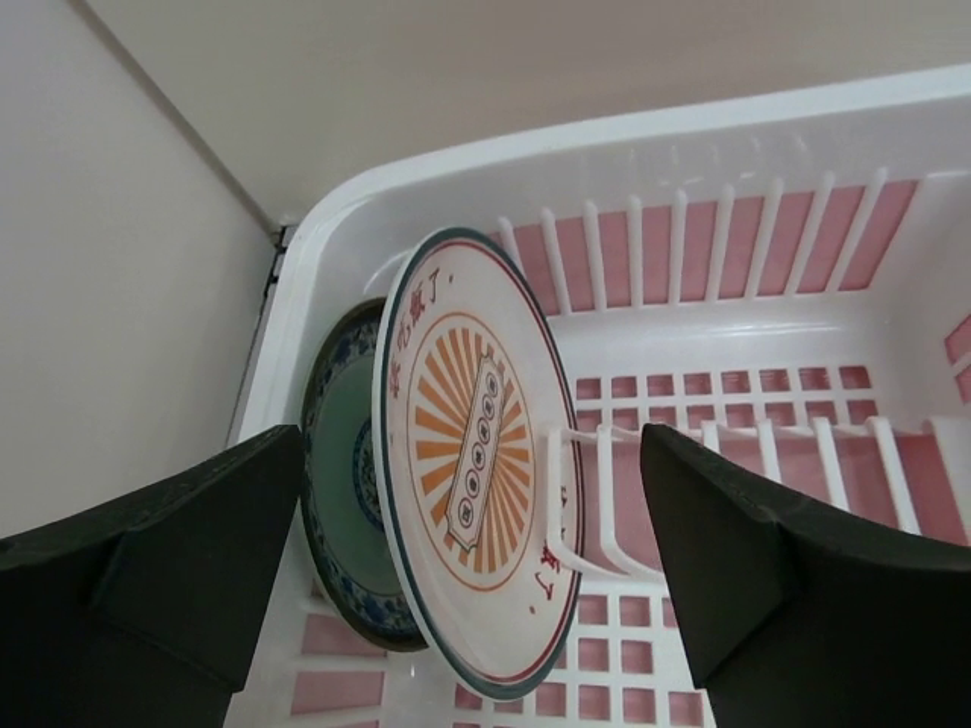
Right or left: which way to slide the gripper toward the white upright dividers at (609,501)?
right
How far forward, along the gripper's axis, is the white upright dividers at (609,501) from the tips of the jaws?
4.4 cm
